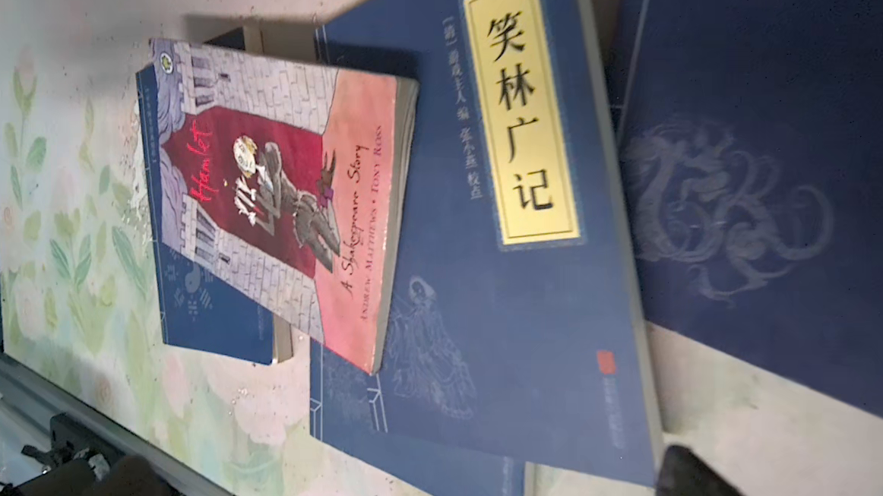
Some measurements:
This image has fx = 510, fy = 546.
- What's the lateral misalignment of the topmost book at column 281, row 146 relative to the jaws?
[a] 2.3in to the left
[b] 2.3in to the right
- [a]
- How far forward must the end effector still travel before its fingertips draw level with the topmost book at column 281, row 146?
[a] 7.2in
[b] 10.3in
- [a]
